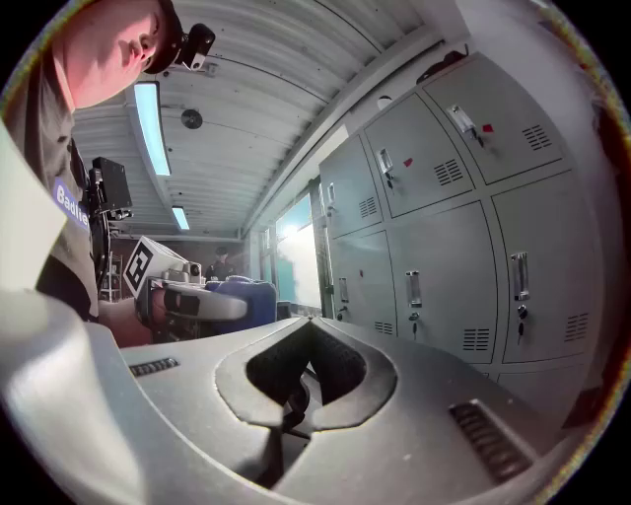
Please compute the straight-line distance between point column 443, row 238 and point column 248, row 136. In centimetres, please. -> Around 205.9 cm.
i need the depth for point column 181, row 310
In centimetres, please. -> Close to 12.0 cm.
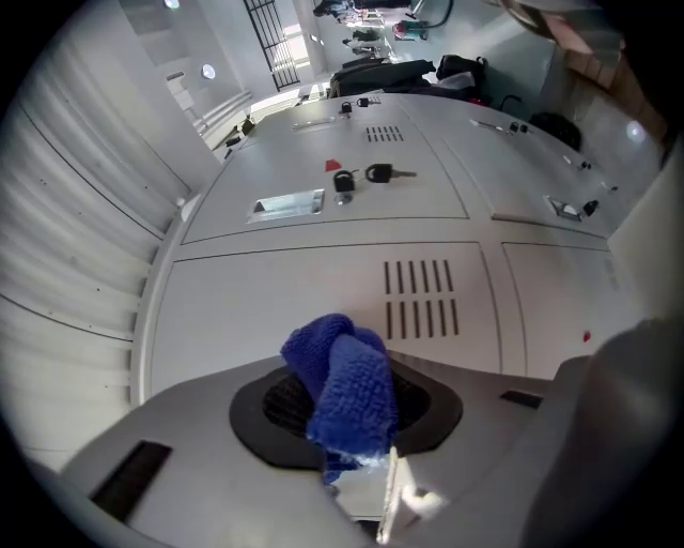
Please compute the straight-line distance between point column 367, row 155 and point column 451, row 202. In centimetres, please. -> Around 14.1 cm.
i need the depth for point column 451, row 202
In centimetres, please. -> Close to 15.7 cm.
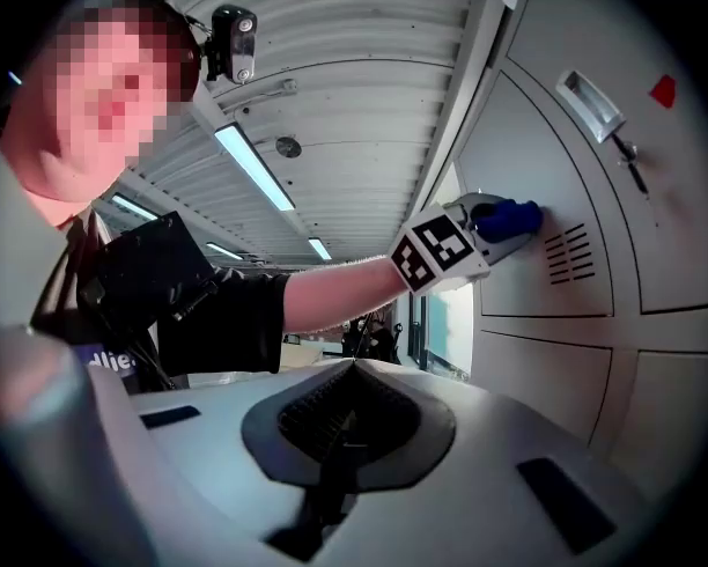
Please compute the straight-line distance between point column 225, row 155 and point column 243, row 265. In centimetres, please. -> Around 376.8 cm.
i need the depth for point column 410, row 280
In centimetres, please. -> Close to 19.3 cm.
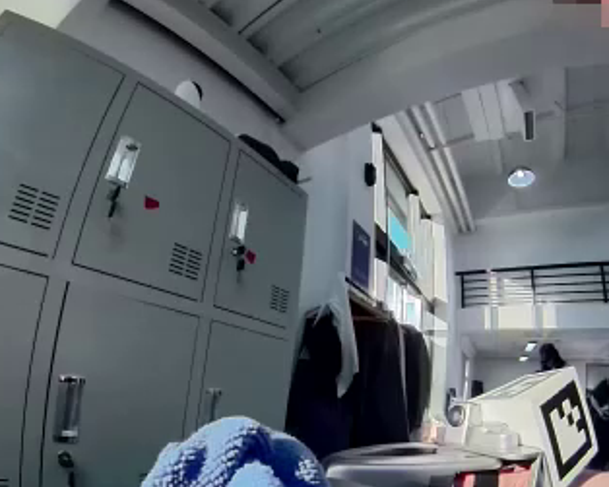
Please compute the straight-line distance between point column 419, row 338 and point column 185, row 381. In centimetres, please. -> Around 169.5 cm.
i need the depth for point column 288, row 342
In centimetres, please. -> Close to 76.7 cm.
